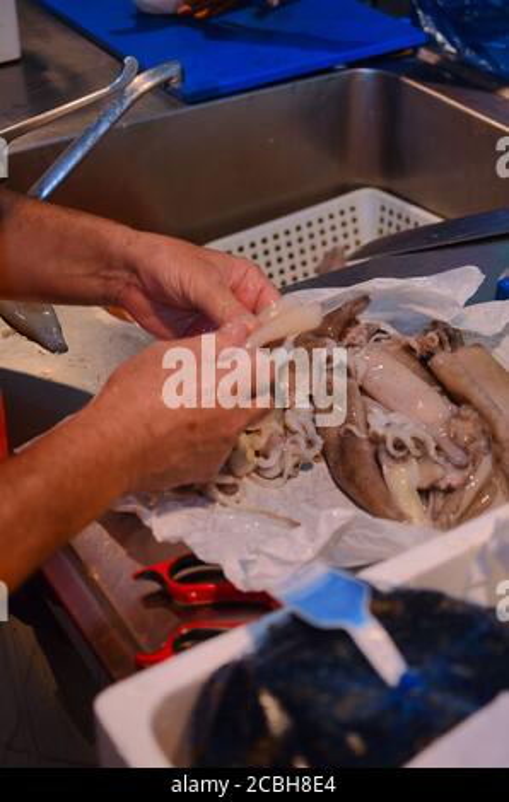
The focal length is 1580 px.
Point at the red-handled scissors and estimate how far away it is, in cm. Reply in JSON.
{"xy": [197, 594], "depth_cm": 119.1}
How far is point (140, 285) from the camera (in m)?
1.437
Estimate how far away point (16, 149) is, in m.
1.751
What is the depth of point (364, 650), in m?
1.001
